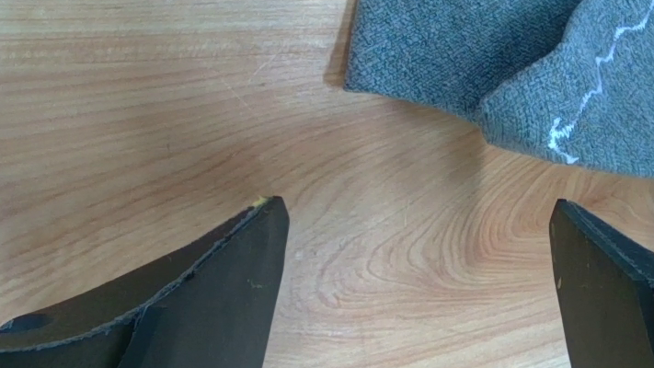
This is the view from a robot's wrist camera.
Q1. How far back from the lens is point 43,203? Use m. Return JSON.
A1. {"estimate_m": 0.142}

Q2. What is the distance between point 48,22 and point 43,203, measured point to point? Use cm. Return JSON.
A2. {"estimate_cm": 3.9}

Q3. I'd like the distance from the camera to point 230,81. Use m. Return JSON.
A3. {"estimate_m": 0.150}

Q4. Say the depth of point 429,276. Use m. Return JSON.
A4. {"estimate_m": 0.191}

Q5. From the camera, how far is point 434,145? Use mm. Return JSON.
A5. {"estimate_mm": 179}

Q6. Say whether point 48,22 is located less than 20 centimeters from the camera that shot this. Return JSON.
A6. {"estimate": true}

